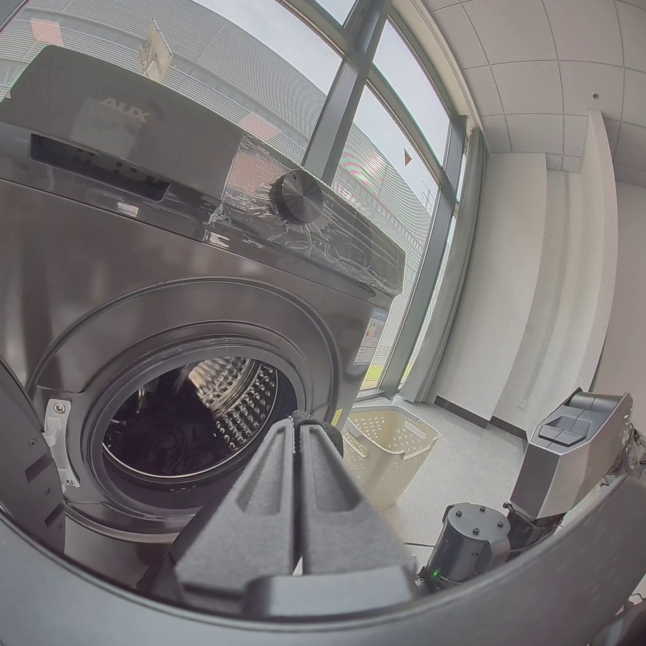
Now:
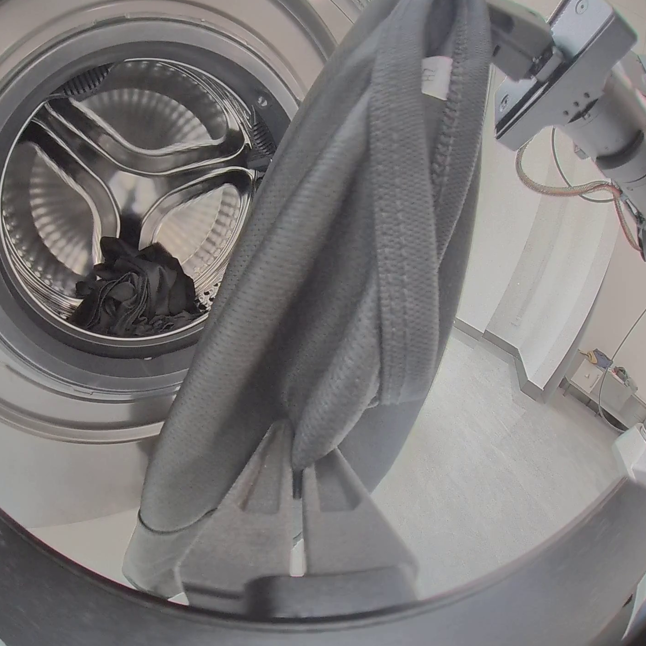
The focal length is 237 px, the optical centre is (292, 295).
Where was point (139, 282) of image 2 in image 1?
[179, 437]
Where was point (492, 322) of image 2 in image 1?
[499, 408]
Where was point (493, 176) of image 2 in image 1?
[489, 268]
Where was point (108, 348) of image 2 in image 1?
[159, 484]
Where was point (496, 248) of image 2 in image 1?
[496, 337]
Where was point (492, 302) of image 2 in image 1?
[496, 390]
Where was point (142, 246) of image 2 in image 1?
[175, 391]
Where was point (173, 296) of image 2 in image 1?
[200, 440]
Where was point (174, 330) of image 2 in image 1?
[202, 470]
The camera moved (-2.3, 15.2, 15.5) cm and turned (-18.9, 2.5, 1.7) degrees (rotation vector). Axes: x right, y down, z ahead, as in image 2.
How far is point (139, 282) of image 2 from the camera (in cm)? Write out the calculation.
Same point in image 1: (179, 437)
Lens distortion: too large to triangulate
Depth ≈ 27.3 cm
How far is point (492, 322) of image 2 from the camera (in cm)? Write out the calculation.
Same point in image 1: (499, 408)
Lens distortion: too large to triangulate
Depth ≈ 193.2 cm
